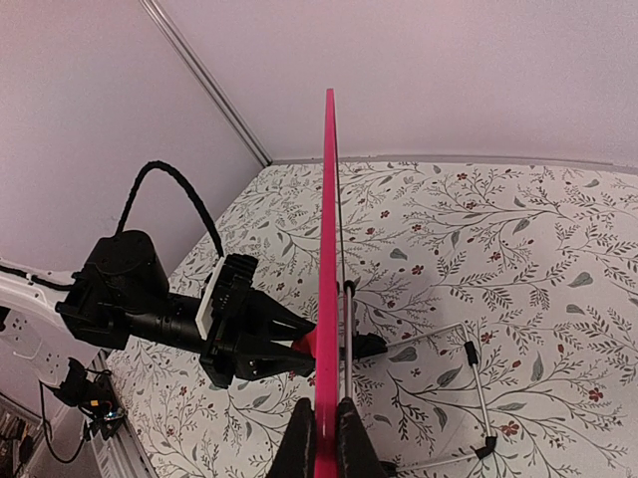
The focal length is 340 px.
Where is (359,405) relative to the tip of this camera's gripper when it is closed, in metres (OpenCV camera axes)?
(0.042, 0.138, 0.257)

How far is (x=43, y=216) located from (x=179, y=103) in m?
0.464

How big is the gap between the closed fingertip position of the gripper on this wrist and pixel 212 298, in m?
0.180

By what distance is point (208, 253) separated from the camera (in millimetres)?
779

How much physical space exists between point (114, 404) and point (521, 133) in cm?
90.1

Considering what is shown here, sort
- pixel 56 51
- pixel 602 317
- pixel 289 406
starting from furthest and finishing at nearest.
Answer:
pixel 56 51 > pixel 289 406 > pixel 602 317

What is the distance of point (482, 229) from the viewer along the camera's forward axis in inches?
16.94

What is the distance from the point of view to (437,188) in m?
0.533

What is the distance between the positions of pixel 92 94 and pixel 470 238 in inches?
34.10

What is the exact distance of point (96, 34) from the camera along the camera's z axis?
0.613 meters

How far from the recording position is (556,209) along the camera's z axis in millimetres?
381

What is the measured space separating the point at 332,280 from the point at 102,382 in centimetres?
77.5

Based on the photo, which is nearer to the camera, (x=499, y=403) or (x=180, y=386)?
(x=499, y=403)

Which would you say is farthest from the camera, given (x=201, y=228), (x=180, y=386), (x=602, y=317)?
(x=201, y=228)

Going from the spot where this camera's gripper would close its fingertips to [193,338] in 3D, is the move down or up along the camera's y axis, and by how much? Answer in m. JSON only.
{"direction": "down", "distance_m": 0.040}

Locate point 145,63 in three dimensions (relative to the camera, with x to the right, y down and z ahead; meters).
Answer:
(-0.460, -0.456, 0.725)

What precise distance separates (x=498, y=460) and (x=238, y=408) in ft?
1.111

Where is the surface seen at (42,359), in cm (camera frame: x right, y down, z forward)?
(-50.6, 22.2, 44.4)

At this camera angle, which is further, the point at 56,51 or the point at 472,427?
the point at 56,51

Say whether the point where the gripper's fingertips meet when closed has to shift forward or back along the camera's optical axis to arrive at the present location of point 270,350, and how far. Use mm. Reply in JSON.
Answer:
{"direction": "forward", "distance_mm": 195}

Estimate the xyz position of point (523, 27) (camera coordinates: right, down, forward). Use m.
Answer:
(0.265, -0.275, 0.329)

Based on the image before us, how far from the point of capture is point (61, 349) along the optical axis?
66.9 centimetres

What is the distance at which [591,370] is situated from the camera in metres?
0.238

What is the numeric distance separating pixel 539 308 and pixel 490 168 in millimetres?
266

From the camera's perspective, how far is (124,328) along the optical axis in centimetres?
28.4

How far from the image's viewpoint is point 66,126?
62.0 centimetres

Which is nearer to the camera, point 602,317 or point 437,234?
point 602,317
